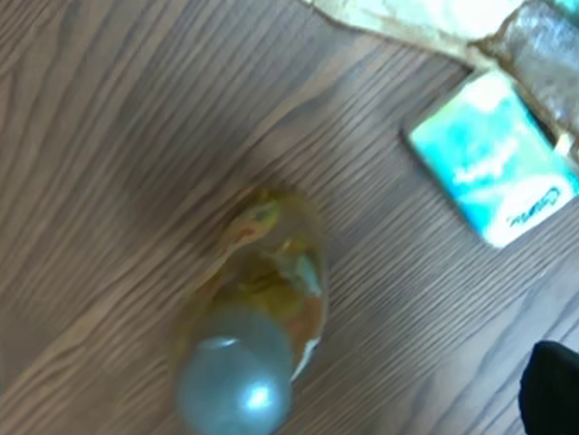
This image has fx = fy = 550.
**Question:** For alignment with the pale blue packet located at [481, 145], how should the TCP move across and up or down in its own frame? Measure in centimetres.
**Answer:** Move the gripper 10.7 cm to the right and 3.0 cm down.

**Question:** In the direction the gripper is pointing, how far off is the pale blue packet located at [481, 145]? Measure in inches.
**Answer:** About 6.4 in, forward only.

